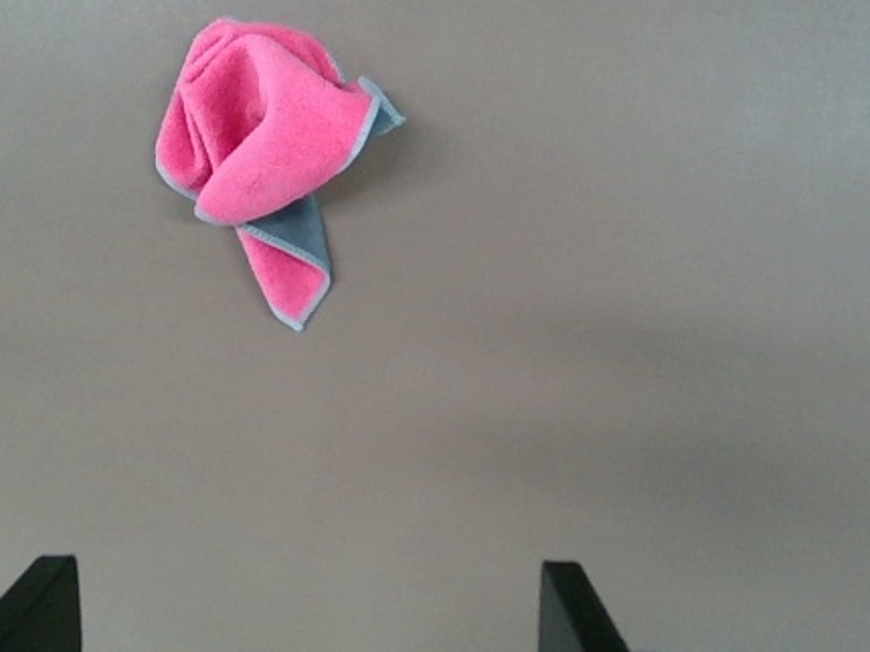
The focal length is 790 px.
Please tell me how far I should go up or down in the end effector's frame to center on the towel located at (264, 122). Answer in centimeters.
up 12.3 centimeters
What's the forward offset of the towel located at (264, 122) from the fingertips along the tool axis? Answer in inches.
about 11.7 inches
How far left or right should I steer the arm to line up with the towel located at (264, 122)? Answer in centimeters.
left 4.6 centimeters
